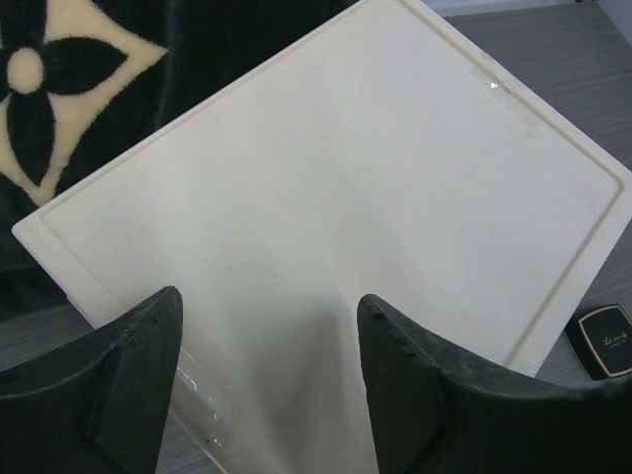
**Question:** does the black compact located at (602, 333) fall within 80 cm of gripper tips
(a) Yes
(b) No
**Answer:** a

